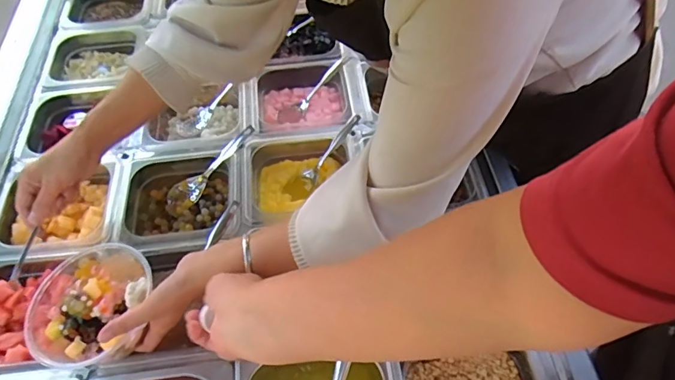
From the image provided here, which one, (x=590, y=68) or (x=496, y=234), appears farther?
(x=590, y=68)

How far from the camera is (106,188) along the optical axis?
0.74 meters

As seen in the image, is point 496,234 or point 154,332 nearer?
point 496,234

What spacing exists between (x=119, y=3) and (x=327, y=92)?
1.698ft

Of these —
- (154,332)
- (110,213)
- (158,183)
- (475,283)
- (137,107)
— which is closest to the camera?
(475,283)

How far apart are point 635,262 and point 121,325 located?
46.6 cm

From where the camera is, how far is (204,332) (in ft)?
1.55

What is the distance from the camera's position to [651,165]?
20.2 cm

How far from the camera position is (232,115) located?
843 mm

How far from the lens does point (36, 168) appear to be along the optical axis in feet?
1.87

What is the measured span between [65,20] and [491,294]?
0.97 metres

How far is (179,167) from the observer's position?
0.77 metres

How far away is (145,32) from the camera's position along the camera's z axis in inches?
35.47

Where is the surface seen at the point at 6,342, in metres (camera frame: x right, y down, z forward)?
(-0.426, 0.197, 0.606)

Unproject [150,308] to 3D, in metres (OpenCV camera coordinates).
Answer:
(-0.198, 0.126, 0.499)

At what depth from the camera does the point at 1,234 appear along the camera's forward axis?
2.154 ft

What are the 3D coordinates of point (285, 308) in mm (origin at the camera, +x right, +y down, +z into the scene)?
(-41, 92, 366)

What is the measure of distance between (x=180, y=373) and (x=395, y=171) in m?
0.34

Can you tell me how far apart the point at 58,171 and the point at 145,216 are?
15.7 cm

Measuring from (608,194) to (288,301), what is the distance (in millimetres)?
237

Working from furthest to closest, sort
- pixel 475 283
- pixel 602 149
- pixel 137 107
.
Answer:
pixel 137 107 → pixel 475 283 → pixel 602 149

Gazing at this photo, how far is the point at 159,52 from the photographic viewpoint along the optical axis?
59.5cm

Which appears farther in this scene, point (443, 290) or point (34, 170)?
point (34, 170)
